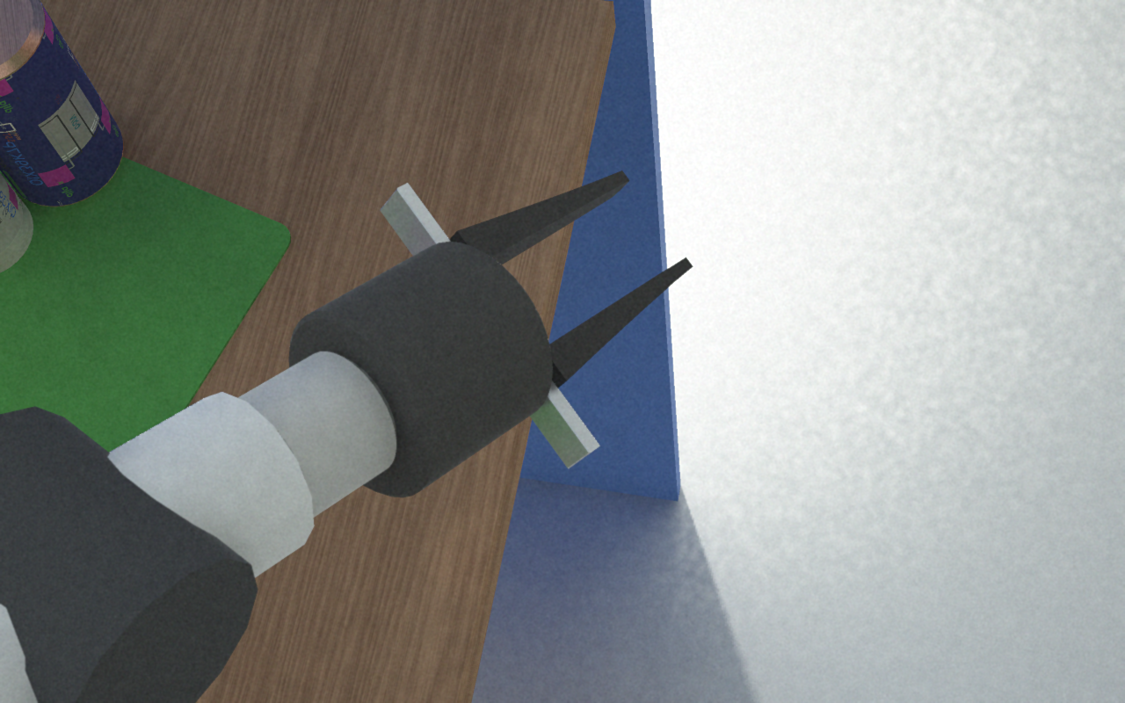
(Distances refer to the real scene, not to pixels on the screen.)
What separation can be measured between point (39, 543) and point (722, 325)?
57.28 inches

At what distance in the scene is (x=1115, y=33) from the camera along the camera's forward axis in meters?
1.966

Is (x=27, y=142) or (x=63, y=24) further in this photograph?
(x=63, y=24)

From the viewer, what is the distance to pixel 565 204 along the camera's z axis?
60.1cm

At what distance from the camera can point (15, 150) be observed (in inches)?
31.90

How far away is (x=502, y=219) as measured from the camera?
580 millimetres

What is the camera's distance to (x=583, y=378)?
1.492 m

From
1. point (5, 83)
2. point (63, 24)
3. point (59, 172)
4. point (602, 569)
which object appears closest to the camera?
point (5, 83)

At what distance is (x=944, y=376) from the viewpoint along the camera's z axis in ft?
5.884

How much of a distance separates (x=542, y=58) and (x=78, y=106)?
0.251 meters

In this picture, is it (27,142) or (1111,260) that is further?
(1111,260)

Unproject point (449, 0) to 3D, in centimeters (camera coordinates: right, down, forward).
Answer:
(-6.5, -20.1, 90.5)

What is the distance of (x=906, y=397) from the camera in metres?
1.787

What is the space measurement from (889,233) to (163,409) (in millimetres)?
1233

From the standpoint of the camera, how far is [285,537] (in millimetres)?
487

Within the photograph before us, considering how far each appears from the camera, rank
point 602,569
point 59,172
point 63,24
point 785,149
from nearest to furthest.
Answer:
point 59,172 < point 63,24 < point 602,569 < point 785,149

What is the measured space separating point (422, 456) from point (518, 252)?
11.5 centimetres

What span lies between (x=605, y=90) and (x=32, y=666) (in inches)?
27.27

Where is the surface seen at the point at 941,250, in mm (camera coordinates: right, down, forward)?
(447, -119, 1861)

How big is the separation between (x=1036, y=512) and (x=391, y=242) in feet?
3.580

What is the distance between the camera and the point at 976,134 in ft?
6.308

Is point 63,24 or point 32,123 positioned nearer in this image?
point 32,123

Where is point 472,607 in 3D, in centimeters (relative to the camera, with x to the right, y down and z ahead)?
(-4.3, 12.2, 75.2)
